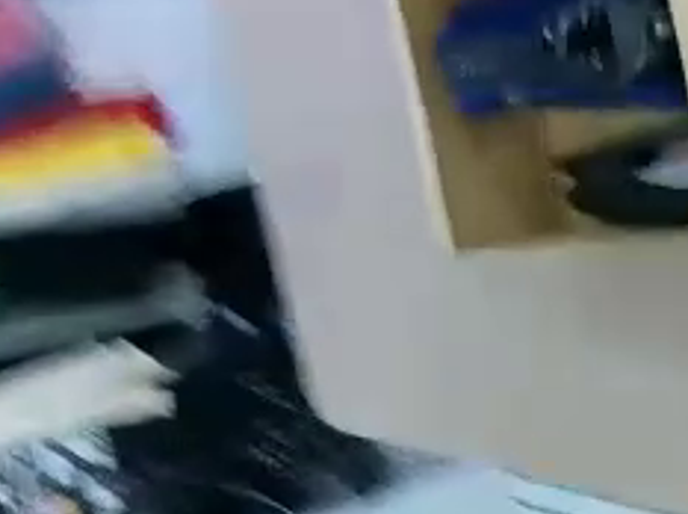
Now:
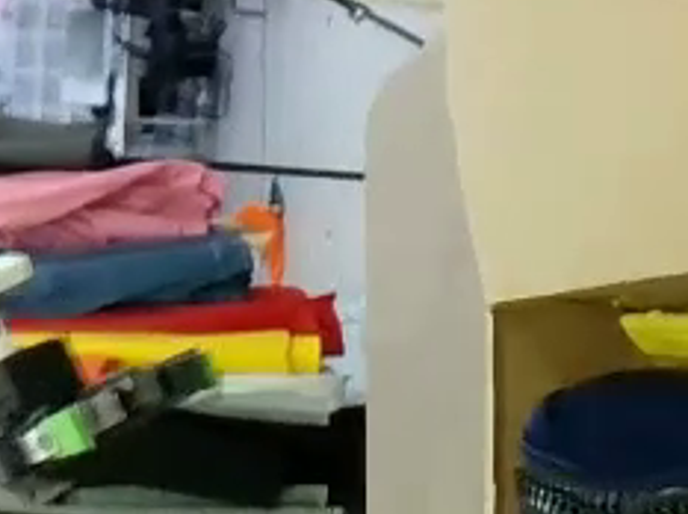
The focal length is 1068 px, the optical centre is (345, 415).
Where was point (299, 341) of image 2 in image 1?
[137, 144]
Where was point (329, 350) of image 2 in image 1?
[169, 144]
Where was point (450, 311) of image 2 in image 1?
[318, 13]
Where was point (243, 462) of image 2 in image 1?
[113, 260]
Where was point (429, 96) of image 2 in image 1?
out of view
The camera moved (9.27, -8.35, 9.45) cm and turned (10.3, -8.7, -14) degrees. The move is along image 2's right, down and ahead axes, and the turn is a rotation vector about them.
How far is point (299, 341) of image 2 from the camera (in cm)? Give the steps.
In image 1: (137, 144)
Lens distortion: too large to triangulate
Estimated depth ≈ 192.1 cm
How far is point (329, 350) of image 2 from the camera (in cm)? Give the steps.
In image 1: (169, 144)
Lens distortion: too large to triangulate
Estimated depth ≈ 196.0 cm
